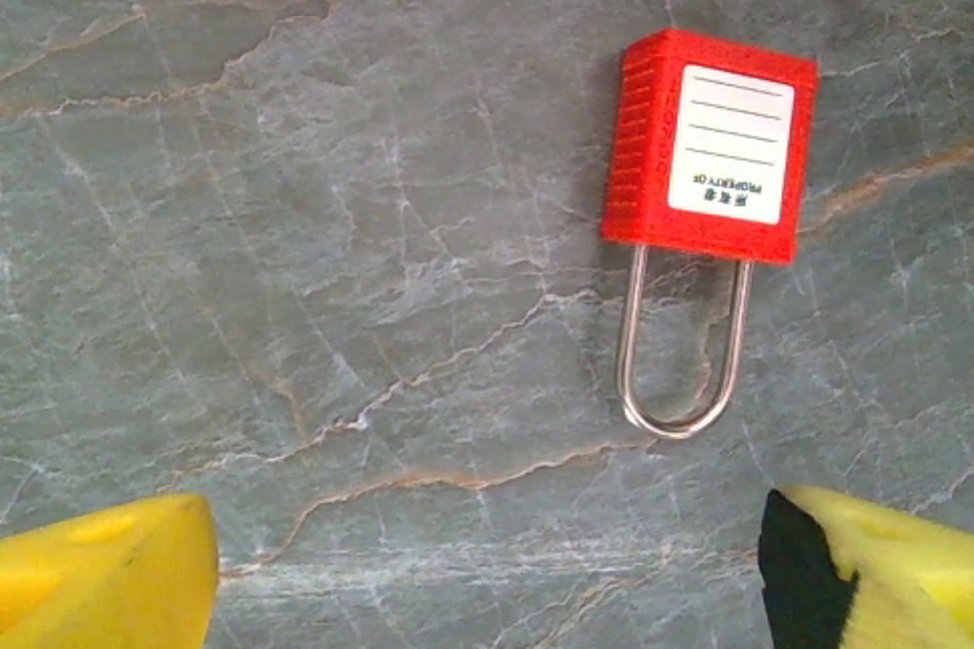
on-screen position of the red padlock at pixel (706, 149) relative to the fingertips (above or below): above
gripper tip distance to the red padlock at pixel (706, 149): 10.1 centimeters
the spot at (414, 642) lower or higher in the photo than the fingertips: lower
